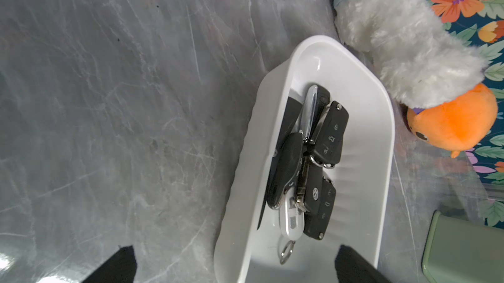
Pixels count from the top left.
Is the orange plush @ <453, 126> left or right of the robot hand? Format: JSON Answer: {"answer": "right"}
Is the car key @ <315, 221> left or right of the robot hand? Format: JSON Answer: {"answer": "right"}
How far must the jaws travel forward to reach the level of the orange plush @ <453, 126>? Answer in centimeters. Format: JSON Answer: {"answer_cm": 22.4}
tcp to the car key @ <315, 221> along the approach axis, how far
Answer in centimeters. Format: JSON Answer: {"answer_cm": 11.0}
